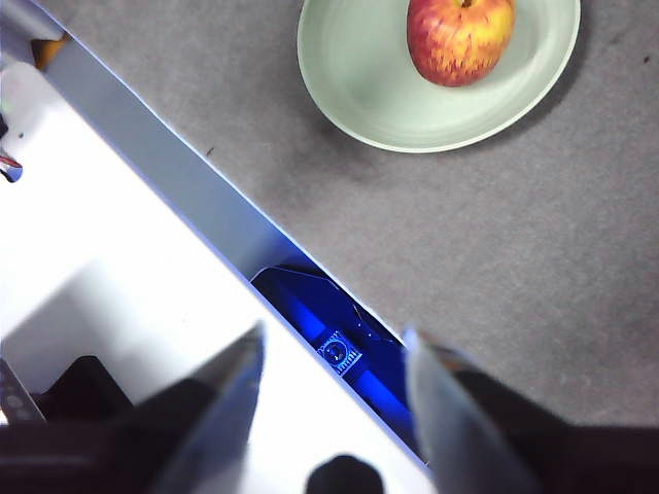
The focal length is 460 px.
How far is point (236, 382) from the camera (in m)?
0.10
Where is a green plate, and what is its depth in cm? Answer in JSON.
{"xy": [362, 79], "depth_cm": 36.9}
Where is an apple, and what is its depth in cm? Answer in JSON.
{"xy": [458, 38], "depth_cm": 28.5}
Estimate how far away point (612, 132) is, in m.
0.31
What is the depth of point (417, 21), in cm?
29.5
